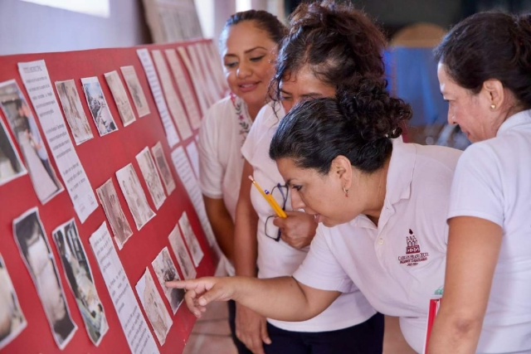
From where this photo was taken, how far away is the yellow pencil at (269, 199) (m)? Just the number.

2.06

